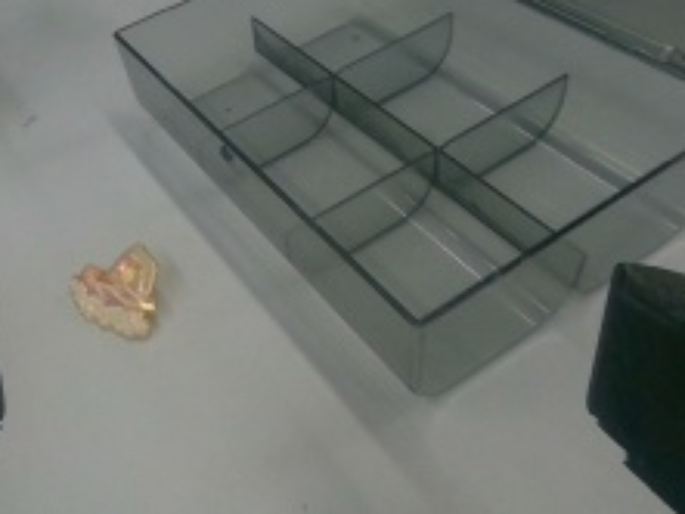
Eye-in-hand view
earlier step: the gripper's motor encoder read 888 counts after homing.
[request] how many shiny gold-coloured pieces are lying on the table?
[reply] there's just one.
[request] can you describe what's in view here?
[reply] a clear, smoky-tinted plastic tray with dividers sits on a pale surface. to its left there's a small, shiny gold-coloured piece shaped a bit like a heart. dark gripper parts poke in at the left and right edges.
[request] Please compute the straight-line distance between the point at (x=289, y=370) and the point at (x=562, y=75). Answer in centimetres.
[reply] Close to 14.0 cm.
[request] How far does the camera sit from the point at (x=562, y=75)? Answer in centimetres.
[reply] Somewhere near 25.0 cm.
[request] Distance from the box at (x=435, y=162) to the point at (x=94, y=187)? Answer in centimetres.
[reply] Straight line: 13.8 cm.
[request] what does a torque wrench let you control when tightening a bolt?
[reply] how much turning force is applied
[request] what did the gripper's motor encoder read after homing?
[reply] it read 888 counts.
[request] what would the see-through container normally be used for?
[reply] it's normally used for keeping small items sorted and separated.
